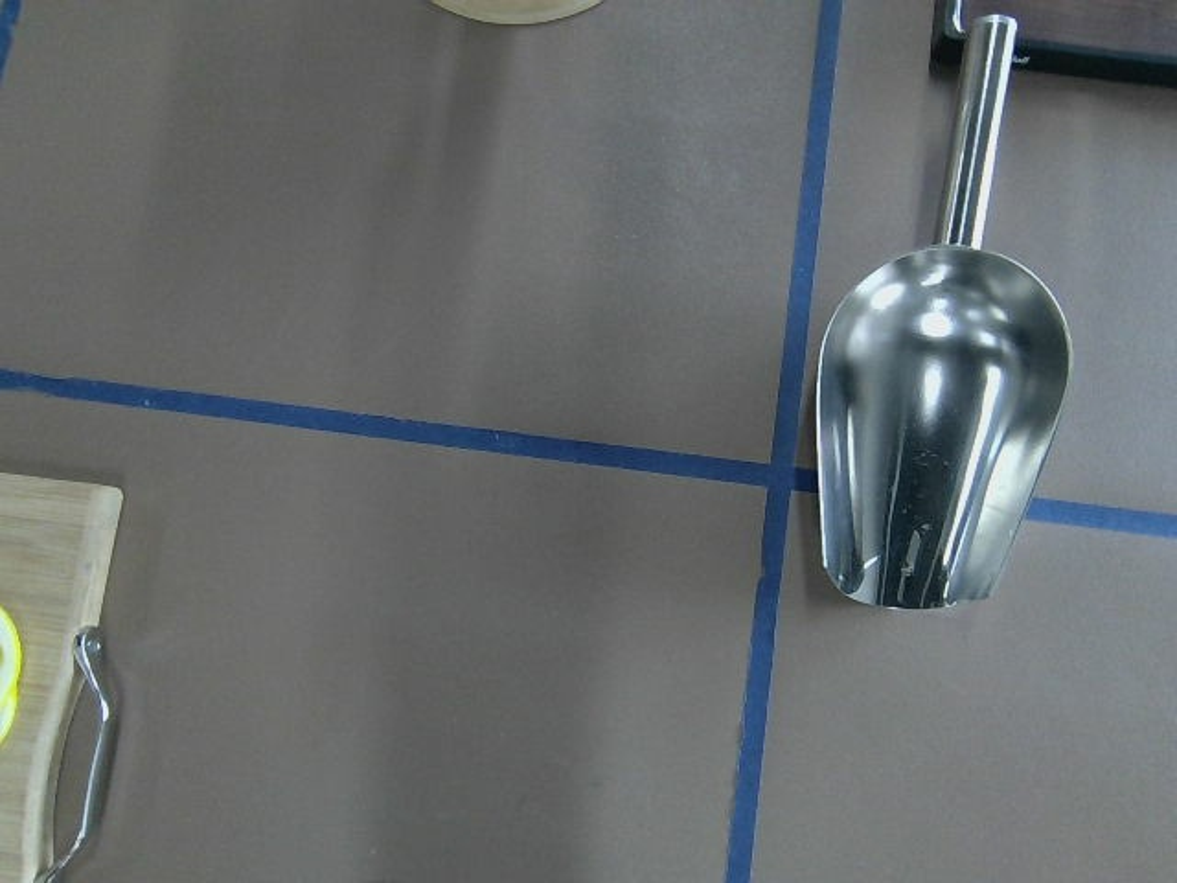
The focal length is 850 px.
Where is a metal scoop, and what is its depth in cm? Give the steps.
Position in the image: (946, 350)
Opposite edges: (854, 290), (1069, 342)
Apparent size = sqrt((1069 - 854)^2 + (342 - 290)^2) = 221 px
True size: about 8.5 cm
Distance from the camera = focal length * true size / apparent size = 850 * 8.5 / 221 = 32.7 cm
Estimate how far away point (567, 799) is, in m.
0.360
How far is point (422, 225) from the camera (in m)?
0.394
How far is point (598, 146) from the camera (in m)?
0.396
